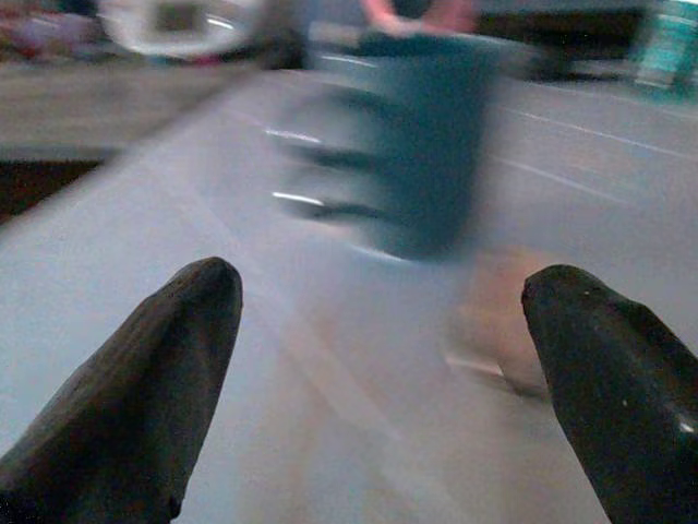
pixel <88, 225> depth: 28.1 centimetres
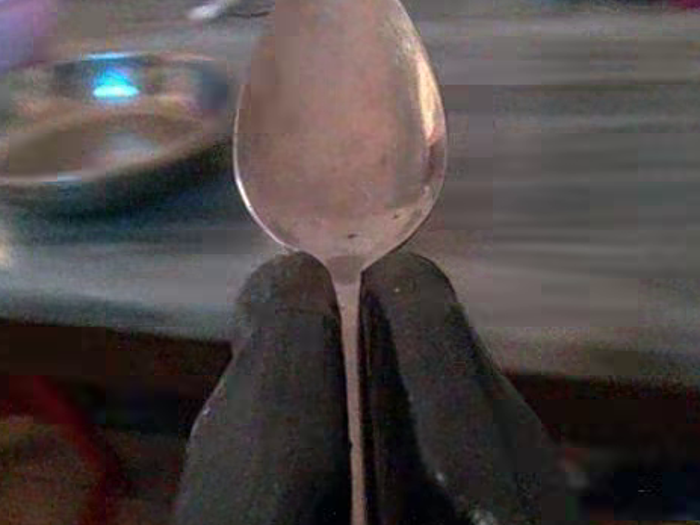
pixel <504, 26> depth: 43.2 centimetres
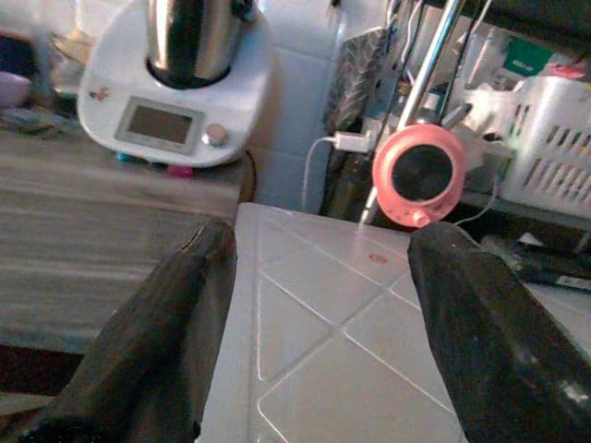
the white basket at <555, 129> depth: 54.2 centimetres
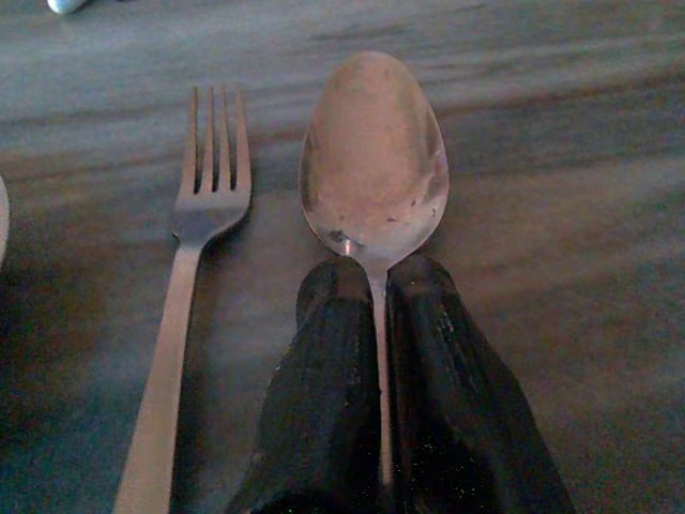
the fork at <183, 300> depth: 10.9 centimetres
